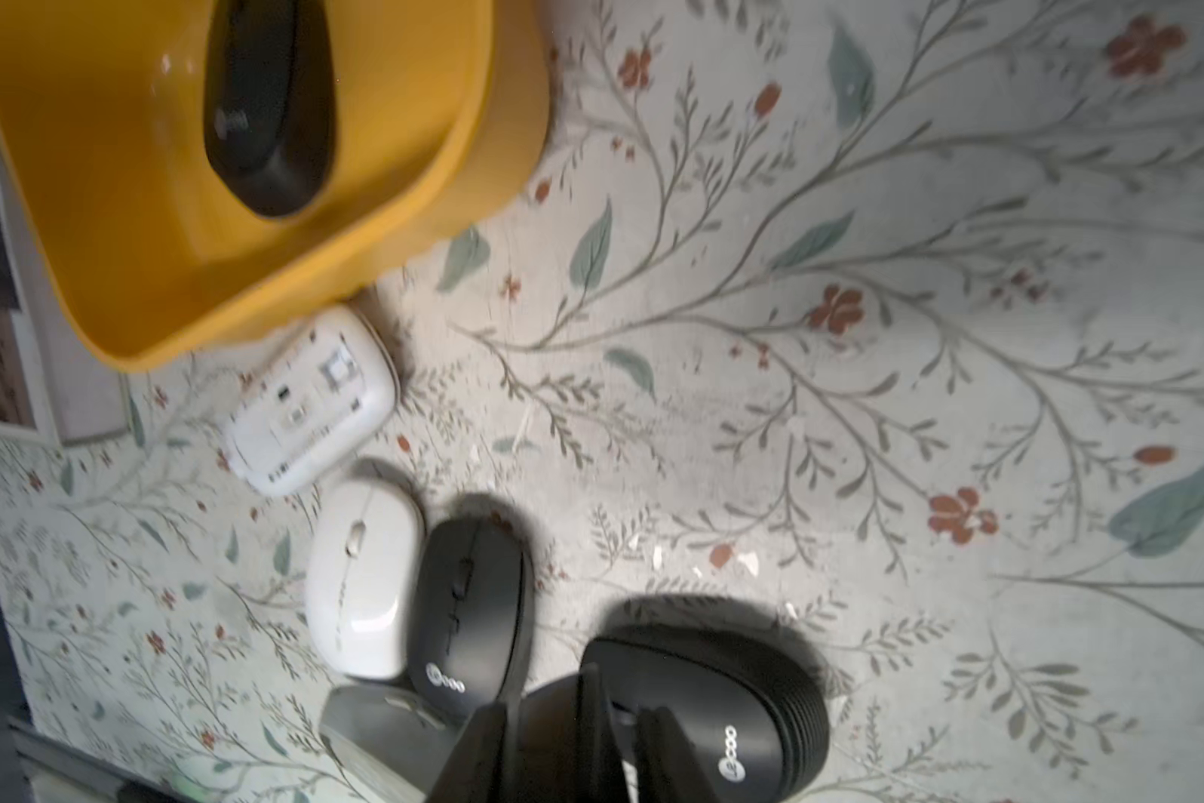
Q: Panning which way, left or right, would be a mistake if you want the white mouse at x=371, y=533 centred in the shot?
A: right
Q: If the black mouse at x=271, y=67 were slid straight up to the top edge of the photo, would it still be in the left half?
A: yes
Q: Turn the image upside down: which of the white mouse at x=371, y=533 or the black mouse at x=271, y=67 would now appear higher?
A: the white mouse
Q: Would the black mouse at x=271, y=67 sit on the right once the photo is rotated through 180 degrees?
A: yes
